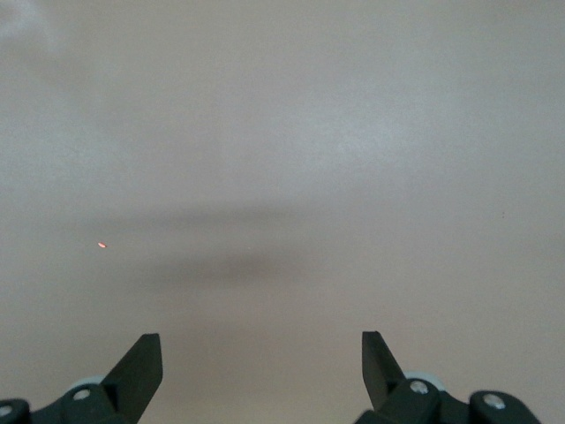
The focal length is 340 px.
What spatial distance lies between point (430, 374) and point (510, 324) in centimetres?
16.5

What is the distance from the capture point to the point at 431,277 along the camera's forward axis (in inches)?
23.28

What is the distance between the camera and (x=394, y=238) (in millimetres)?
587

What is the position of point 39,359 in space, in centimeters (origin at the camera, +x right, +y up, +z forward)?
(-47.2, -28.0, 65.1)

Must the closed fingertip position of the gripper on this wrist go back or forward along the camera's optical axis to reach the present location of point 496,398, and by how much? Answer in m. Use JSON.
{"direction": "back", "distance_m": 0.070}

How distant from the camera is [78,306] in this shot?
2.081 feet

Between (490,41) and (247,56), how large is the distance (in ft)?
1.280

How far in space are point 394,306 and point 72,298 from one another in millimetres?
590

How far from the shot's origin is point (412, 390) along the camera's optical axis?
0.103m

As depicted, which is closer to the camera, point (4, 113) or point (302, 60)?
point (302, 60)

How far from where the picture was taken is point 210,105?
1.893 feet

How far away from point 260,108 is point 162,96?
0.169 meters

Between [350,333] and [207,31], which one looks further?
[350,333]

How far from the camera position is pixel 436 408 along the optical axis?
0.097 meters

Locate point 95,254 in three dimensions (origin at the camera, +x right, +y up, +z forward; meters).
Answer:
(-0.345, -0.076, 0.620)

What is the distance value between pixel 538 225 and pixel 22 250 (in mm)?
917

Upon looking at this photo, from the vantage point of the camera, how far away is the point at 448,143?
562 millimetres

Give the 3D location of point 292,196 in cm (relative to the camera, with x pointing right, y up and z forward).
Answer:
(1.3, 2.9, 58.8)

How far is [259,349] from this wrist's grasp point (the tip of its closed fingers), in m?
0.499

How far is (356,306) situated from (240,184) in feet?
0.970

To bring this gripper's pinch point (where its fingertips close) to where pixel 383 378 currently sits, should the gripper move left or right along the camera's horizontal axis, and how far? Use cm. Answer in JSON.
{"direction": "right", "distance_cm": 4.5}

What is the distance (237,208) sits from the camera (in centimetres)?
59.5

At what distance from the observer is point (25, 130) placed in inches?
23.61

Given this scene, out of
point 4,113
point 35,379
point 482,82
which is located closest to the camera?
point 482,82

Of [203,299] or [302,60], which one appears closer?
[302,60]

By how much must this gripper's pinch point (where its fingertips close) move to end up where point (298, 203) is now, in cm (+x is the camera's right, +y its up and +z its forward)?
(3.5, 7.7, 42.5)

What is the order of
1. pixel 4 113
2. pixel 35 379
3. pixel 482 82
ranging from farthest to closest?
pixel 35 379 > pixel 4 113 > pixel 482 82
